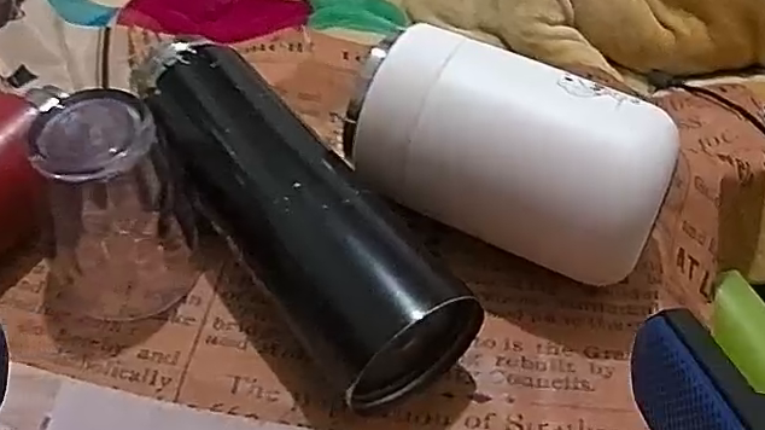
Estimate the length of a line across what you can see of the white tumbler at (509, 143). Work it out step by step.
Physical span ~ 7.8 cm
Endpoints: (473, 235), (541, 63)
Span in pixels = sqrt((541 - 473)**2 + (235 - 63)**2) = 185 px
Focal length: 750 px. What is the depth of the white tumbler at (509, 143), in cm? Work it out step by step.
Depth = focal length * physical span / span in pixels = 750 * 7.8 / 185 = 31.6 cm
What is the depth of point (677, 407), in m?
0.096
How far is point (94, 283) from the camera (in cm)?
29.7
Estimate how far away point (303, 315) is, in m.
0.266
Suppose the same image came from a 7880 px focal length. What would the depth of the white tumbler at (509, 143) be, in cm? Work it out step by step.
Depth = focal length * physical span / span in pixels = 7880 * 7.8 / 185 = 332.2 cm
